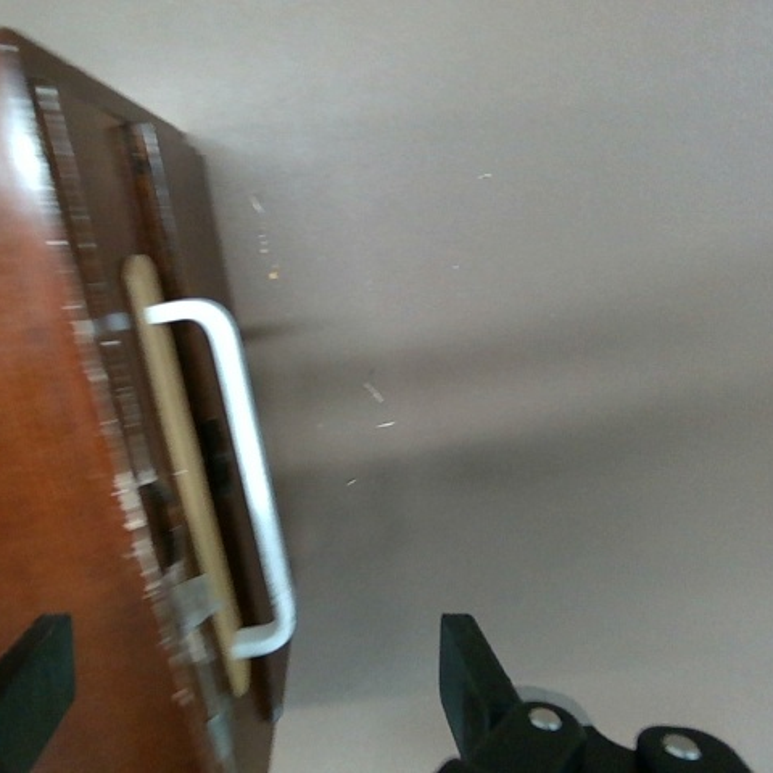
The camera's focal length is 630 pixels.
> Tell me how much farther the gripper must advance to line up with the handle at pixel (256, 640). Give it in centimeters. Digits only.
9.6
